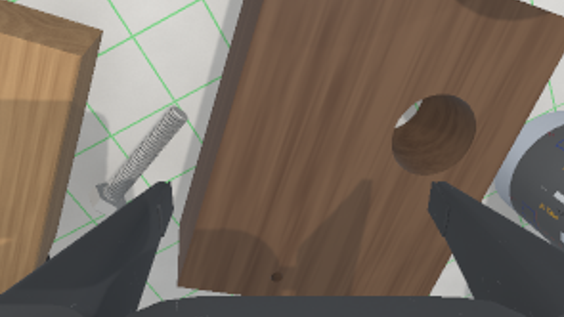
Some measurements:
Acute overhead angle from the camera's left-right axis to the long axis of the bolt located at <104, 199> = 48 deg
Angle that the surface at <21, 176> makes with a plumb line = 90 deg
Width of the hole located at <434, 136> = 0.037 metres
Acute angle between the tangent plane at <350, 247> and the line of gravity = 90 deg
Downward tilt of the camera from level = 61 deg
